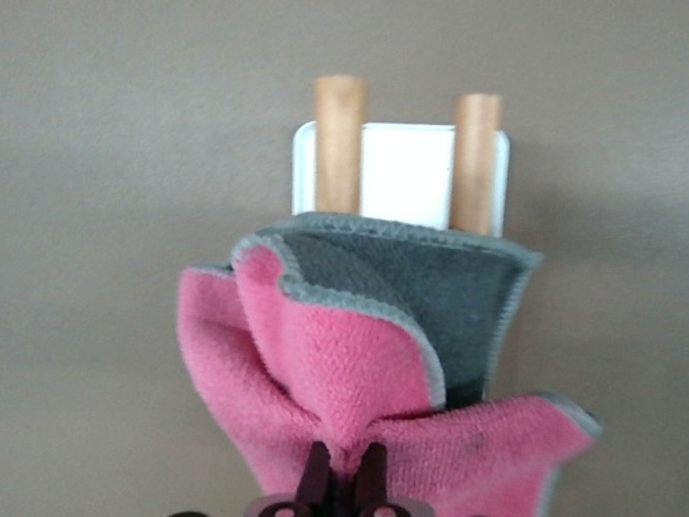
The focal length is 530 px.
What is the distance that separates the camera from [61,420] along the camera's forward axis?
318mm

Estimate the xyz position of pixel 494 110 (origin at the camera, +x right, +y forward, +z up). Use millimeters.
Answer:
(48, 171, 47)

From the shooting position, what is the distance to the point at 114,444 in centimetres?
31.7

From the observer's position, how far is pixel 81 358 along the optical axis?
12.24 inches

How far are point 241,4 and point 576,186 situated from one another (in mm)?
192

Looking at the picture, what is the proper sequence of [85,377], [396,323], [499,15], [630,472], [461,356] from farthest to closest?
[85,377] > [630,472] > [499,15] > [461,356] > [396,323]

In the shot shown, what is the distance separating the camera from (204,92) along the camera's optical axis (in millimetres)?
284

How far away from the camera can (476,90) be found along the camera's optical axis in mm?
269

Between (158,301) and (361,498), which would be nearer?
(361,498)

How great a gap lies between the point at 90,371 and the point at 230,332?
0.171m

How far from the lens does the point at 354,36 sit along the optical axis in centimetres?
27.2

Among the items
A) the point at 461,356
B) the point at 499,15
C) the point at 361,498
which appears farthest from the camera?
the point at 499,15

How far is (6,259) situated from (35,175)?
0.166 ft

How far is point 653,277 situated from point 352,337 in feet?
0.670

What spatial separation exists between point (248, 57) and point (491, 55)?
0.122 m

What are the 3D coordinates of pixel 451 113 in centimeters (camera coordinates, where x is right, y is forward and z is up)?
(5.5, 27.2, 7.3)

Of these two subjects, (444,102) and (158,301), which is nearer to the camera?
(444,102)

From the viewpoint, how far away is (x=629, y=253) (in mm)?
271

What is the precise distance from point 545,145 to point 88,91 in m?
0.237

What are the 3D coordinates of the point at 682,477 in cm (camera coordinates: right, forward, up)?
(19.4, 28.3, -12.5)

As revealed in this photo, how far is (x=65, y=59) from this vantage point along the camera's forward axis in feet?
0.949

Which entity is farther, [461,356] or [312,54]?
[312,54]

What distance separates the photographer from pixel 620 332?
277 mm
